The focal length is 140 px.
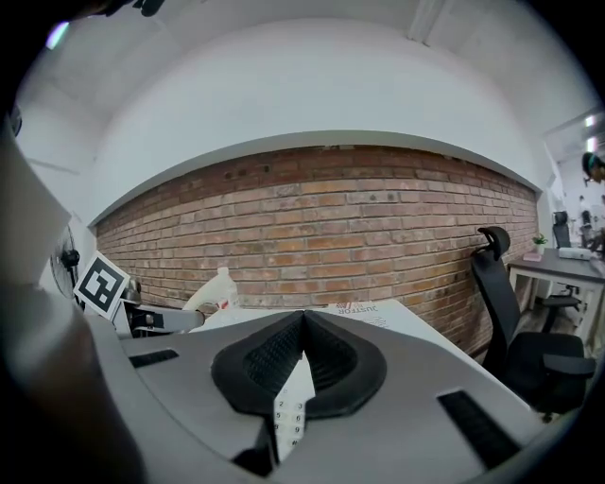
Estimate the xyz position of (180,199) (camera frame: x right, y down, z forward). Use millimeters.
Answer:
(-686, -226, 627)

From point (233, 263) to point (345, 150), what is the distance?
0.721 meters

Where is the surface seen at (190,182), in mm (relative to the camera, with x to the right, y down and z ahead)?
(-615, -314, 621)

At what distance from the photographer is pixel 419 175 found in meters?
0.547

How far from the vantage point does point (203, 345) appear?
52 millimetres

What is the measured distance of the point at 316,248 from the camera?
581 millimetres

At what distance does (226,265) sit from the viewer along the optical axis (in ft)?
1.993

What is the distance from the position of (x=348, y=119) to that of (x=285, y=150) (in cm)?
29.8

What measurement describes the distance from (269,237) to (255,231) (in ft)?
0.232

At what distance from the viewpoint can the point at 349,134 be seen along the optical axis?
46.1 cm

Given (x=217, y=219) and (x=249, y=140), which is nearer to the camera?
(x=249, y=140)

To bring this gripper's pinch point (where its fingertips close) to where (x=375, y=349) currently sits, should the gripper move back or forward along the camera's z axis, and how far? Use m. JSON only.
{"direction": "back", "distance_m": 0.052}

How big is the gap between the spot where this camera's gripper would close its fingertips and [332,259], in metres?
0.486

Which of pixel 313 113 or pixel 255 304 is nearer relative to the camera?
pixel 313 113

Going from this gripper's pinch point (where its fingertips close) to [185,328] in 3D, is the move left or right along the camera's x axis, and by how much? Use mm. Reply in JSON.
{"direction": "left", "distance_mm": 169}

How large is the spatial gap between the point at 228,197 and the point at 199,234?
0.787 feet

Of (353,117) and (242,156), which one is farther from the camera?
(242,156)

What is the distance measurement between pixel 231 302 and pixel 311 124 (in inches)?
26.11

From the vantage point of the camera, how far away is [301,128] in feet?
1.448

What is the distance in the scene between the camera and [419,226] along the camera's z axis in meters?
0.550

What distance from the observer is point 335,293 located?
57.6 centimetres

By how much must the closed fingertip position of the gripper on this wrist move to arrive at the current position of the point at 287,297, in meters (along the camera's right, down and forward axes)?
(-0.064, 0.190, 0.482)

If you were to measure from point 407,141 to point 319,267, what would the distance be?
2.209 ft

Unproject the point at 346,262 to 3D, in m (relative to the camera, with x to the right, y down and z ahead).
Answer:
(0.174, 0.089, 0.574)

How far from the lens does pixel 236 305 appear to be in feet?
1.324
